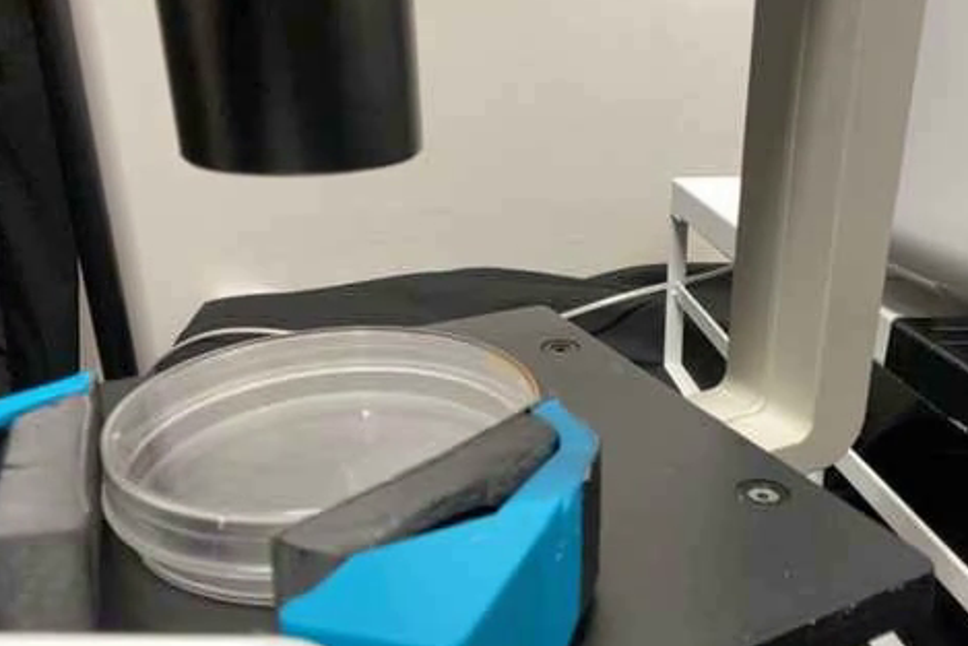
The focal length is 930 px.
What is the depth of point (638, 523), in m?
0.205
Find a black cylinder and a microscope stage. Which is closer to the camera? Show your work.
Black cylinder: at (285, 19), depth ≈ 15.6 cm
Microscope stage: at (708, 543), depth ≈ 19.8 cm
Comparison: 15.6 < 19.8
Closer to the camera: black cylinder
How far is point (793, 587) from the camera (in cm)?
18.4
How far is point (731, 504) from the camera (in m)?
0.213
